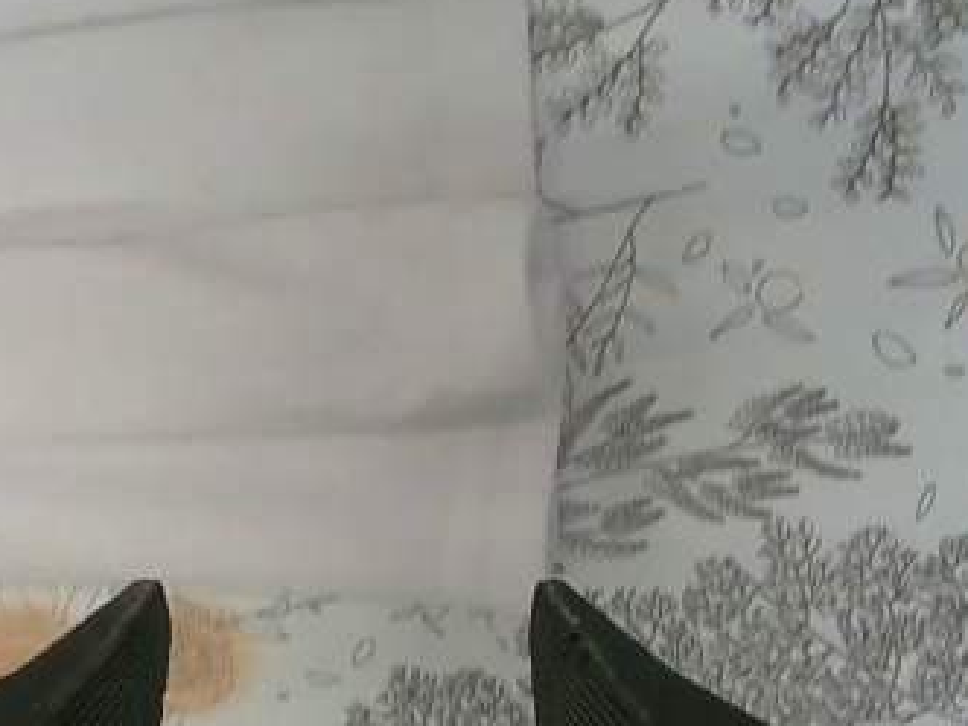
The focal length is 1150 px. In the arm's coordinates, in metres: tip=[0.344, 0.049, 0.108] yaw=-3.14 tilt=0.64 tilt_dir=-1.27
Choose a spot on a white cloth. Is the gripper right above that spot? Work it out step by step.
White cloth: at (196, 118)
Going straight down, the gripper lands at: (451, 430)
Gap right in the picture ≈ -0.053 m
Gap up in the picture ≈ 0.063 m
Picture right, in the arm's axes = (cos(yaw), sin(yaw)) = (cos(-3.14), sin(-3.14)) = (-1.000, -0.002)
Picture up, in the arm's axes = (-sin(yaw), cos(yaw)) = (0.002, -1.000)
Move = gap right × picture right + gap up × picture up = -0.053 × (-1.000, -0.002) + 0.063 × (0.002, -1.000) = (0.053, -0.063) m
New position = tip + move = (0.344, 0.049) + (0.053, -0.063) = (0.397, -0.014) m
Length of the move = √(0.053² + (-0.063)²) = 0.082 m
Lined up (within 0.02 m)? 0.082 ≥ 0.02, so no
